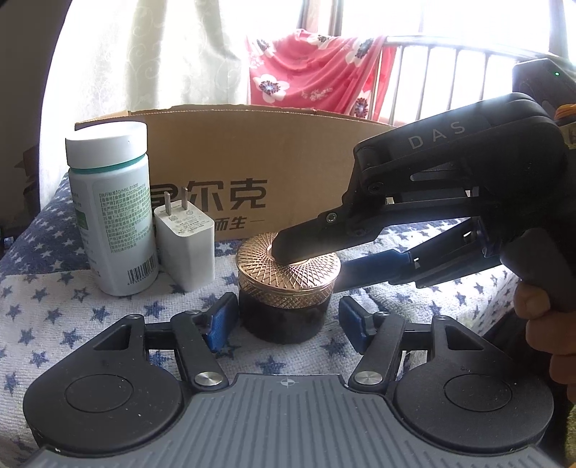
**does the point at 204,347 exceed 6 inches in distance from the camera
Write 1 for yes and 0 for no.**
0

**Depth reading at the point at 239,20? (in inches) Leave out the unit.**
35.6

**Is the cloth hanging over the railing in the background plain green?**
No, it is red or pink with a flower pattern.

**Depth check: which is nearer the camera, the jar at 286,284 or the point at 407,76?**
jar at 286,284

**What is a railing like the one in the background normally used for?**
Keeping people from falling.

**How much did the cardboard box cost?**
Can't tell from the photo.

**What is the depth value of the point at 415,102? (in inches) Leave out the unit.**
38.0

